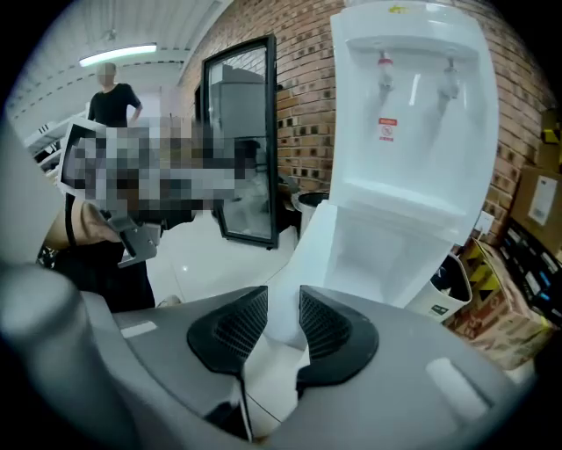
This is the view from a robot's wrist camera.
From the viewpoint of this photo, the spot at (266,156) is 20.5 inches away.
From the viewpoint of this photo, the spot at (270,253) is 29.0 inches away.
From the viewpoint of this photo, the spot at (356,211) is 9.9 inches away.
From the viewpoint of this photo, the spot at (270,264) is 26.6 inches away.
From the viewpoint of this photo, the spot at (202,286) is 21.9 inches away.
